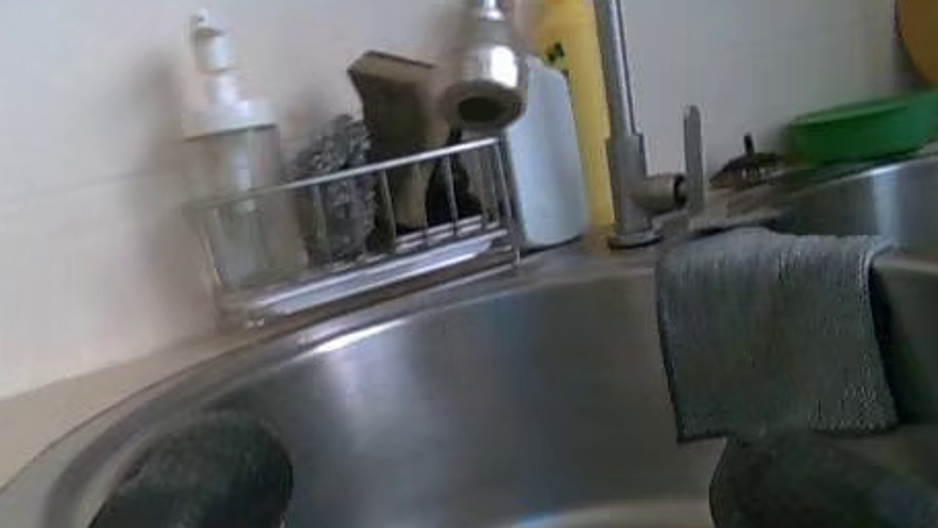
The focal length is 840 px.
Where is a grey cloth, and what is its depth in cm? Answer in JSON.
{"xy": [767, 326], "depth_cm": 45.6}
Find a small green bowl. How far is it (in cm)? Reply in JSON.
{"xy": [827, 130], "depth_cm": 73.6}
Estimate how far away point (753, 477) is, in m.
0.091
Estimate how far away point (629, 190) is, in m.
0.562
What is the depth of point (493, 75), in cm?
33.4
